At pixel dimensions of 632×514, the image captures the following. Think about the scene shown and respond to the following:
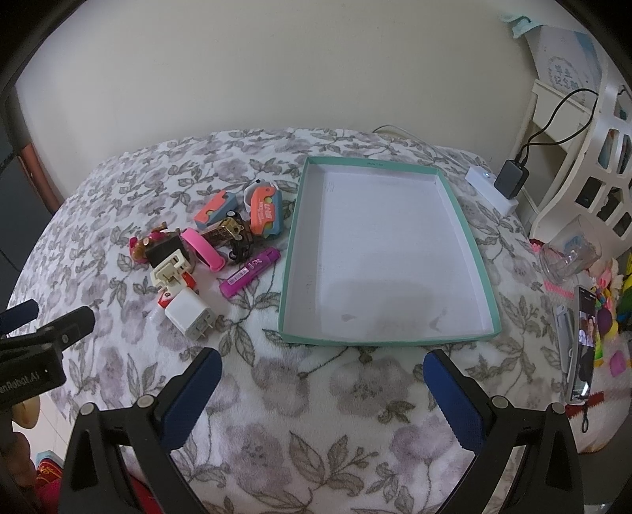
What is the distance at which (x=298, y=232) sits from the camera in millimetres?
304

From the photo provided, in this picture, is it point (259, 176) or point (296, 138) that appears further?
point (296, 138)

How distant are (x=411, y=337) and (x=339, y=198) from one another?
222 millimetres

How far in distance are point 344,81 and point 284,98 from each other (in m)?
0.149

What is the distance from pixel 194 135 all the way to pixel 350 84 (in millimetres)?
450

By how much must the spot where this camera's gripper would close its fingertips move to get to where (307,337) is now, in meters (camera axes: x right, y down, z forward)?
(-0.014, 0.022, 0.108)

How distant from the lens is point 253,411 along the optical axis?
0.645ft

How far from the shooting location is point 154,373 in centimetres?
20.9

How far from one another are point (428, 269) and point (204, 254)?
0.264m

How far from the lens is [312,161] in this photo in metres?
0.367

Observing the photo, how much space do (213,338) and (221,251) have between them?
11.9 cm

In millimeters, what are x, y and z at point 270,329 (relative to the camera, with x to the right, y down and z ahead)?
(-51, 53, 242)

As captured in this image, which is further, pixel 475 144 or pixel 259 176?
pixel 475 144

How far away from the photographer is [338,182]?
366 millimetres

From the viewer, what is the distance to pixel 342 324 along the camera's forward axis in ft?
0.800

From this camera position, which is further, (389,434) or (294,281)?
(294,281)

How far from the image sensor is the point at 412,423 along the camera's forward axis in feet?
0.614

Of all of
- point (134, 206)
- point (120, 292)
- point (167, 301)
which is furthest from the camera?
point (134, 206)

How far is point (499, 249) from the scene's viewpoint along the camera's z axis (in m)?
0.301

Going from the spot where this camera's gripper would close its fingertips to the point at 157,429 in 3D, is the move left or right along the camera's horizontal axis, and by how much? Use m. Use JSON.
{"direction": "left", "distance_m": 0.055}

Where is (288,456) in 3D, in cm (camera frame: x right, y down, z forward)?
(-2.9, 15.9, 17.3)

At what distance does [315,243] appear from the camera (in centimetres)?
30.0

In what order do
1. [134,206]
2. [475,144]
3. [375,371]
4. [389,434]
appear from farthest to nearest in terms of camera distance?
[475,144] > [134,206] > [375,371] > [389,434]

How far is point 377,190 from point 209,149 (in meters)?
0.397

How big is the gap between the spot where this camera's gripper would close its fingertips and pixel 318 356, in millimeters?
105

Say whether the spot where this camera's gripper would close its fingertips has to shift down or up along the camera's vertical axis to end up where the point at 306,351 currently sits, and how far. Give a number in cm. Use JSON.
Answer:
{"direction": "down", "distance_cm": 3.5}

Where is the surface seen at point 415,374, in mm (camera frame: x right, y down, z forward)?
(94, 95, 214)
